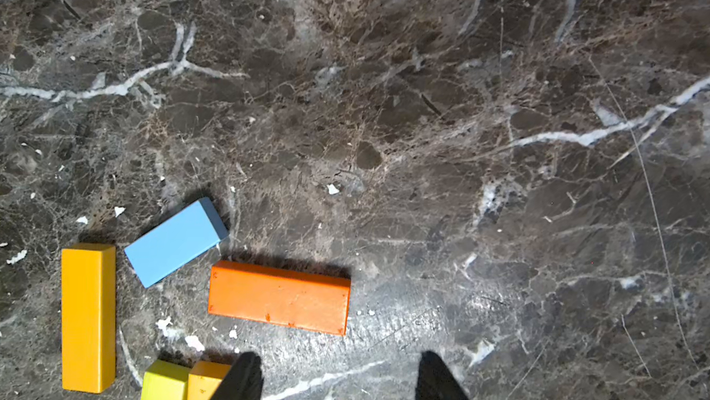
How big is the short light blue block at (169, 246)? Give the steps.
Real size ~ 6.3 cm
Edge pixels: (134, 269), (217, 215)
Size in the image = sqrt((217 - 134)**2 + (269 - 215)**2) = 99 px
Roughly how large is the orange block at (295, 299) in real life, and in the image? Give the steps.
Real size ~ 8.7 cm
Edge pixels: (210, 287), (348, 307)
Size in the image = sqrt((348 - 210)**2 + (307 - 287)**2) = 139 px
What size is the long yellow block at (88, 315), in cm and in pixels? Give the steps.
Real size ~ 9.3 cm
Edge pixels: (88, 243), (88, 391)
Size in the image = 391 - 243 = 148 px
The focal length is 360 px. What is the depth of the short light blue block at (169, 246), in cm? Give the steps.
Distance from the camera = focal length * real size / size in the image = 360 * 6.3 / 99 = 22.9 cm
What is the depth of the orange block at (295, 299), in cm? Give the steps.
Distance from the camera = focal length * real size / size in the image = 360 * 8.7 / 139 = 22.5 cm
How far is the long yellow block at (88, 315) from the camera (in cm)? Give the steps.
Distance from the camera = focal length * real size / size in the image = 360 * 9.3 / 148 = 22.6 cm
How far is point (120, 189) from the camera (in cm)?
24.3
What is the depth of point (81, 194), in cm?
24.6
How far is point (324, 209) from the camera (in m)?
0.23
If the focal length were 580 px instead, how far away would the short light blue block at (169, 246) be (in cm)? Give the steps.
Distance from the camera = focal length * real size / size in the image = 580 * 6.3 / 99 = 36.9 cm
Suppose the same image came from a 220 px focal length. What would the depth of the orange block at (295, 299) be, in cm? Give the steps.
Distance from the camera = focal length * real size / size in the image = 220 * 8.7 / 139 = 13.8 cm
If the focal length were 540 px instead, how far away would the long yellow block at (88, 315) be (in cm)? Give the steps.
Distance from the camera = focal length * real size / size in the image = 540 * 9.3 / 148 = 33.9 cm
